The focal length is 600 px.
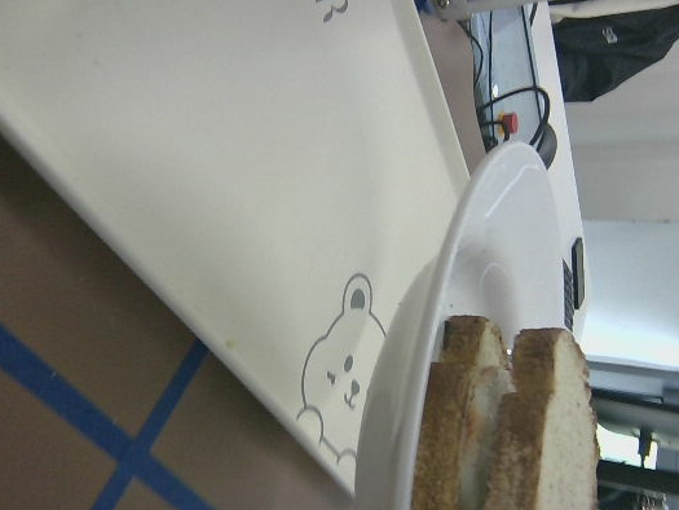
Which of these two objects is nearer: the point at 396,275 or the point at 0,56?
the point at 0,56

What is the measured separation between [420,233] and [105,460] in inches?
9.45

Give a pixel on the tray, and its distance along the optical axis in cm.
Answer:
[183, 139], 22.6 cm

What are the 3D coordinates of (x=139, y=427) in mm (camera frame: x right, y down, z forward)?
(-71, 61, 213)

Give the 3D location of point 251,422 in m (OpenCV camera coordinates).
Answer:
(-0.038, 0.073, 0.260)

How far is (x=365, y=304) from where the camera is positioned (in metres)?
0.330

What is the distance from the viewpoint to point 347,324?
0.316m

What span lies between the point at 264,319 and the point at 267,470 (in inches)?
2.68

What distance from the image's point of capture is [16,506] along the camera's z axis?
0.584 feet

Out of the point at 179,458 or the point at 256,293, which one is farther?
the point at 256,293

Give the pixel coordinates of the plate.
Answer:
(494, 229)

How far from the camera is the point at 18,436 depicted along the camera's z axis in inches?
7.02

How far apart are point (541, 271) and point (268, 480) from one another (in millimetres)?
153

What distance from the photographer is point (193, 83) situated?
0.230 meters

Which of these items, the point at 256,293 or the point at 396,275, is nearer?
the point at 256,293

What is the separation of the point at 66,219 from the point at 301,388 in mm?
139

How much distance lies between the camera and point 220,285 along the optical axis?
24.2cm

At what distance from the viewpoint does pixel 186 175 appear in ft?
0.746

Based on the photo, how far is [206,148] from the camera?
0.773ft
